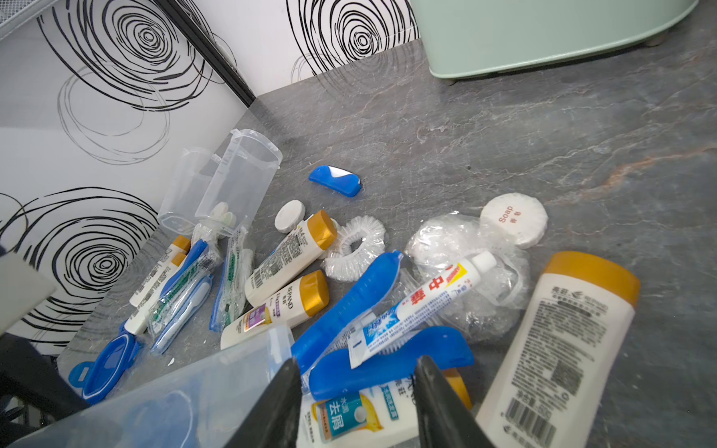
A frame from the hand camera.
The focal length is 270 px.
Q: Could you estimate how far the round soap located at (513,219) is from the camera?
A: About 203 mm.
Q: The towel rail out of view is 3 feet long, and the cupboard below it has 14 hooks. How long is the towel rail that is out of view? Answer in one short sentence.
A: The towel rail is 3 feet long.
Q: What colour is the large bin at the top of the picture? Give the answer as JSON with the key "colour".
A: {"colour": "pale green"}
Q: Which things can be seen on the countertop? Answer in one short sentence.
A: The countertop holds capped bottles, a small toothpaste tube, blue plastic items, round white discs, a clear coiled band, wrapped items, clear plastic containers and a pale green bin.
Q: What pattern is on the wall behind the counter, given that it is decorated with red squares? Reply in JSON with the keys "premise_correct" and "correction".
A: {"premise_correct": false, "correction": "The wall is decorated with black swirling circles on white, not red squares."}
